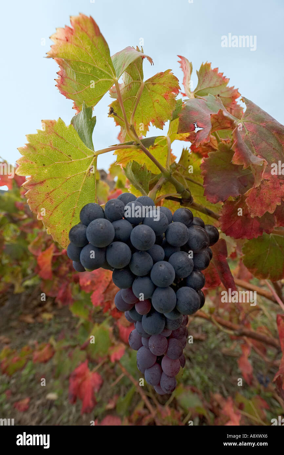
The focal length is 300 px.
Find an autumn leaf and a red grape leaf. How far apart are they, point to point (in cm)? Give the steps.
Autumn leaf: at (58, 177), depth: about 19.2 cm
Red grape leaf: at (82, 62), depth: about 19.0 cm
Gap in the image plane: about 7.4 cm
Depth gap = 19.2 - 19.0 = 0.2 cm
Total distance = sqrt(gap in the image plane^2 + depth gap^2) = sqrt(7.4^2 + 0.2^2) = 7.4 cm
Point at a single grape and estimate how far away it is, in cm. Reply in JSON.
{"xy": [187, 300], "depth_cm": 16.3}
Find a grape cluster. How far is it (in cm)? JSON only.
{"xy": [149, 275], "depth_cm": 17.1}
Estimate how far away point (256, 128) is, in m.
0.20
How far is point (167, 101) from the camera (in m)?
0.23
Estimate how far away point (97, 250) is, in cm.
16.2
